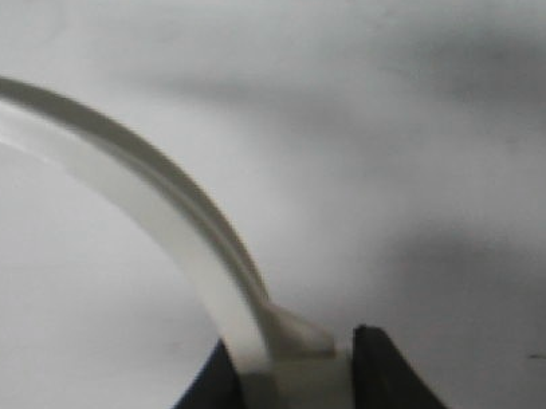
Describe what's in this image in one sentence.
A blurry close-up shows a pale, curved band-like object running from the left edge down to dark gripper fingers at the bottom, against a smudgy grey-white surface.
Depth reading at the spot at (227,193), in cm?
19.4 cm.
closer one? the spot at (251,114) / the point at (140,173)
The point at (140,173).
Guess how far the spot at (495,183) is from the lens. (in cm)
19.0 cm.
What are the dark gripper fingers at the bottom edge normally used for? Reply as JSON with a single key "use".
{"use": "gripping and holding objects"}
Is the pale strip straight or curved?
The pale strip is curved.
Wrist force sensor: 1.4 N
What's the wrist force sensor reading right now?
The wrist force sensor reads 1.4 N.
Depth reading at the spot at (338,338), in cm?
19.9 cm.
